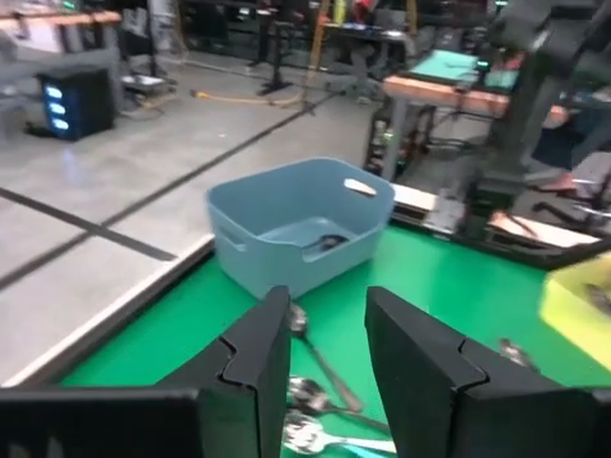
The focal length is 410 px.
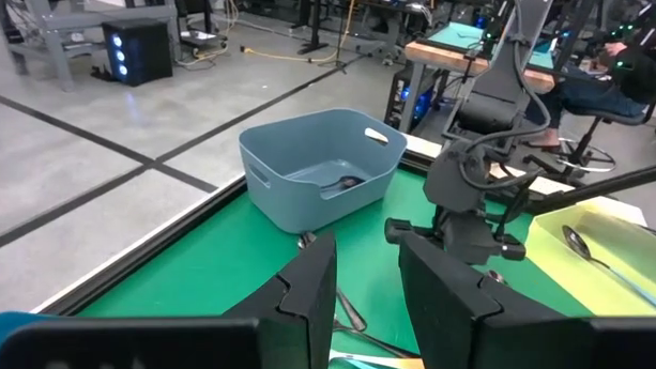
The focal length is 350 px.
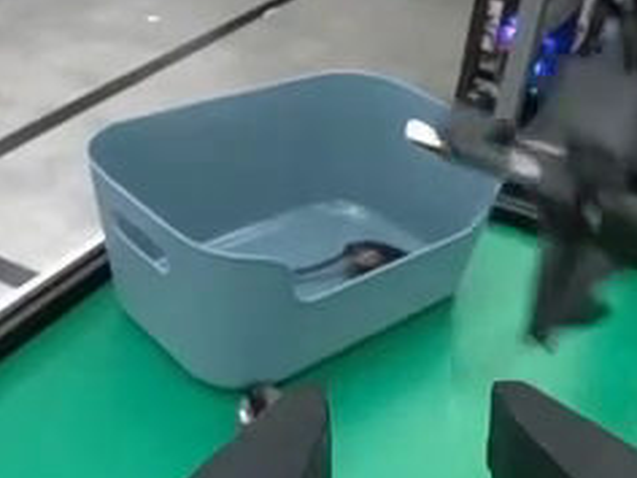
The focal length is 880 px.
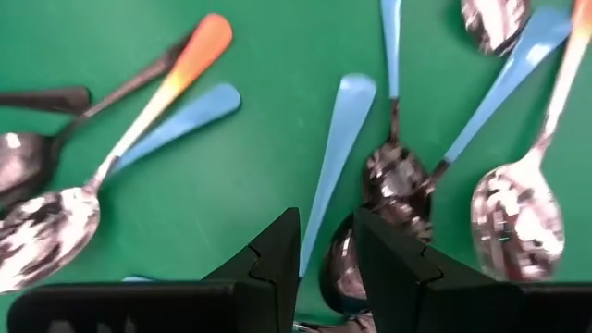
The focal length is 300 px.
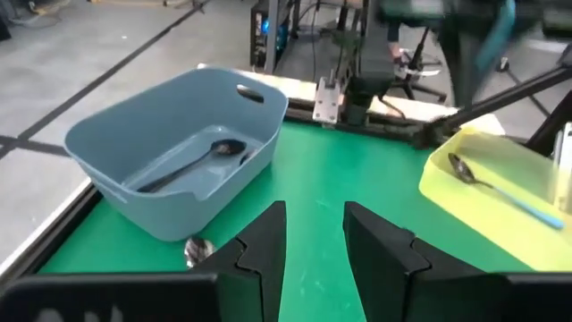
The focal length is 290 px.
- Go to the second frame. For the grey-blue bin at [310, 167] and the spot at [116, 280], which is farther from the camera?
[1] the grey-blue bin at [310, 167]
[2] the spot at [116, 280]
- 1
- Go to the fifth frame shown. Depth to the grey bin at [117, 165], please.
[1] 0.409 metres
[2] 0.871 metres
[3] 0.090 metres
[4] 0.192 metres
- 1
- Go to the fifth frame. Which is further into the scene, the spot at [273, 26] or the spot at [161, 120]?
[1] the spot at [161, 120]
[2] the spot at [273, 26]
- 2
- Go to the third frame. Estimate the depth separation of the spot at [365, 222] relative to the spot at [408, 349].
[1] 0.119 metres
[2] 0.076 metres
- 1
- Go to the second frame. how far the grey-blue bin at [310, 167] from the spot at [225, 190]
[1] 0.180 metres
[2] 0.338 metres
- 1
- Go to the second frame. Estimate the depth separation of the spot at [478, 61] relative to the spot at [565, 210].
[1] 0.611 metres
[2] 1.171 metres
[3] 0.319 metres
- 2
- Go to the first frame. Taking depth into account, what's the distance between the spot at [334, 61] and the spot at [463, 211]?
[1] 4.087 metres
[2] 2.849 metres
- 1
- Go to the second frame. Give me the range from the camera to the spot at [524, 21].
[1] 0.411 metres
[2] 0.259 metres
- 1
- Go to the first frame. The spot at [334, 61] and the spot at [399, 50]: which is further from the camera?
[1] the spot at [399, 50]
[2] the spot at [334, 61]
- 2
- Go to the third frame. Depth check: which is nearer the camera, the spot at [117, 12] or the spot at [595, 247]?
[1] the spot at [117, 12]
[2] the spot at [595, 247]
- 2
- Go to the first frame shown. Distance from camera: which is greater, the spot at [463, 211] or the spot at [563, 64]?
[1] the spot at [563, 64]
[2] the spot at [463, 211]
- 2
